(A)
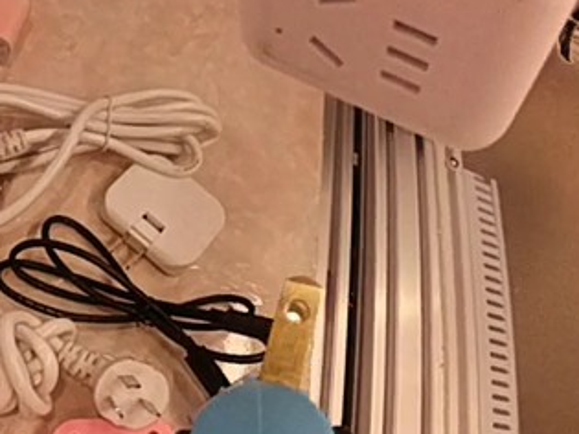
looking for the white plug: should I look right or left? left
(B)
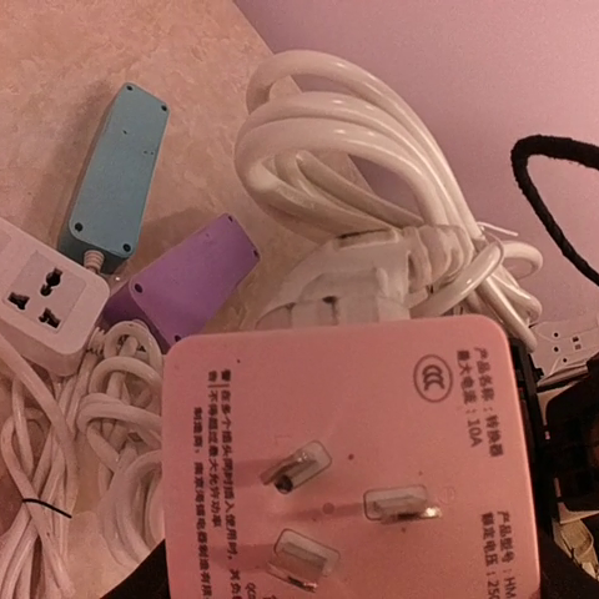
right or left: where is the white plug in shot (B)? left
